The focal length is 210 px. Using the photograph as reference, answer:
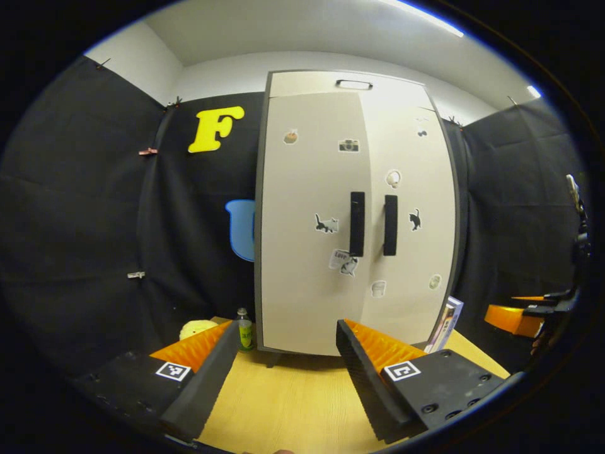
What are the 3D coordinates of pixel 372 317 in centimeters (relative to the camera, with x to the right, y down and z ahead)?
(16.7, 23.9, 41.0)

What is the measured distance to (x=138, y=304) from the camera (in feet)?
2.253

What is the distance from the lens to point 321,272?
16.50 inches

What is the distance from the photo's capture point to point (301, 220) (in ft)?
1.390

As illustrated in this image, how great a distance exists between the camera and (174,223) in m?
0.822

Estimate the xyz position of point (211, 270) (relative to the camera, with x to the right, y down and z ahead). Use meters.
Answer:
(-0.418, 0.231, 0.843)

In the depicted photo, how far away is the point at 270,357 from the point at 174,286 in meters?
0.632

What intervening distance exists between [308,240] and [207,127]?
36.43 inches

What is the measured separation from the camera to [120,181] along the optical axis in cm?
62.5

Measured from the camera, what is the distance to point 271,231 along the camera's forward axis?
1.433 ft

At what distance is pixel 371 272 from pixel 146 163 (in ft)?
3.788

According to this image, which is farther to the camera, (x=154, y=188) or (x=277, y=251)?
(x=154, y=188)

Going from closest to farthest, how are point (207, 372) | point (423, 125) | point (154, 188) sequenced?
point (207, 372)
point (423, 125)
point (154, 188)

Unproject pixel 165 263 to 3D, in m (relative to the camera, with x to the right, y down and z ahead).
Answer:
(-0.670, 0.207, 0.809)

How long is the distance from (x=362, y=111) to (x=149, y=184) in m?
1.007

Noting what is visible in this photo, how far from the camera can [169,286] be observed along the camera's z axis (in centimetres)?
80.6

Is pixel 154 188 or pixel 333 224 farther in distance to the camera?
pixel 154 188

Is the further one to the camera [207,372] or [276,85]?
[276,85]

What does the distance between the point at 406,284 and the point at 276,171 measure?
0.416 meters

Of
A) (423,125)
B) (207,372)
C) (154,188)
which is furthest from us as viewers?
(154,188)

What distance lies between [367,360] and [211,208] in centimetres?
91.4

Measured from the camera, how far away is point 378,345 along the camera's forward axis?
0.097m

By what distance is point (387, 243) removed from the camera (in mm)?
391
